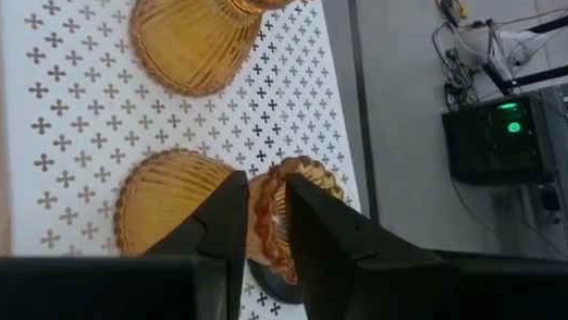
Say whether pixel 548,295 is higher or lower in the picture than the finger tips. lower
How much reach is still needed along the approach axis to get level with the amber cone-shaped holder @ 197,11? about 77 millimetres
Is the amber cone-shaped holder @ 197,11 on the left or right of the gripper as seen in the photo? left
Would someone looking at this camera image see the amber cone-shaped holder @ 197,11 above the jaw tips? yes
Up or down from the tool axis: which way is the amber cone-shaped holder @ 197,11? up
